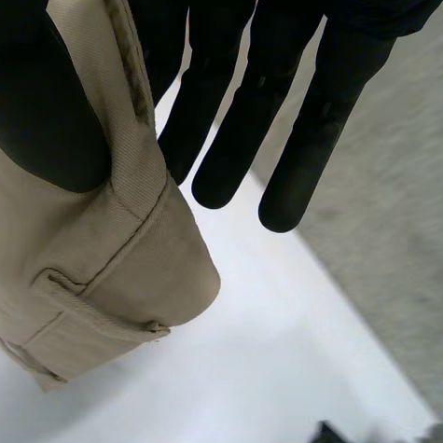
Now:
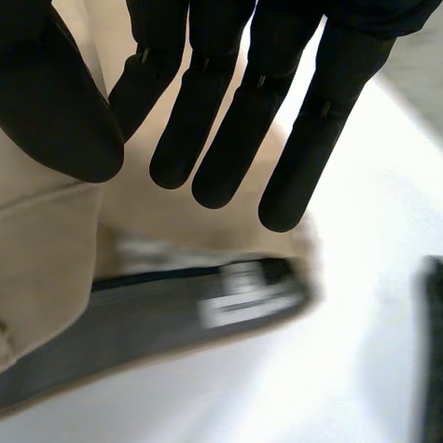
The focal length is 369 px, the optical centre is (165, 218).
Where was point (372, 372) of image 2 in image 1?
out of view
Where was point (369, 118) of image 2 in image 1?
[282, 282]
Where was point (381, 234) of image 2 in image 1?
[278, 400]
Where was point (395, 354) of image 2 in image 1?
out of view
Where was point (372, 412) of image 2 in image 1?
out of view
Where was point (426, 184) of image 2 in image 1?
[323, 343]
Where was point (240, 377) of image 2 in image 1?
out of view
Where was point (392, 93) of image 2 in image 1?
[305, 252]
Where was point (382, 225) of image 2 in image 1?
[280, 391]
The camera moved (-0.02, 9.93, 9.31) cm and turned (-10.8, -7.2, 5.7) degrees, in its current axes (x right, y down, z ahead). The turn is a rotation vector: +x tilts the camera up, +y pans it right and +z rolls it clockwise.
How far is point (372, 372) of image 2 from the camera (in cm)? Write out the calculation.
Same point in image 1: out of view, so can't triangulate
Depth by eye: about 27.0 cm
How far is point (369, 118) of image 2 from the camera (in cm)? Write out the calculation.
Same point in image 1: (282, 282)
Lens distortion: small
With the camera's turn undone = (282, 282) rotated by (10.8, 7.2, -5.7) degrees = (336, 199)
Disparity in y = 199 - 118 = 81 px
Pixels from centre = 199 - 218 = -19 px
Depth = (focal length * move down - pixels from centre * move ahead) / disparity = (369 * 9.93 - (-19) * 9.31) / 81 = (3664.17 - (-176.89)) / 81 = 3841.06 / 81 = 47.4 cm
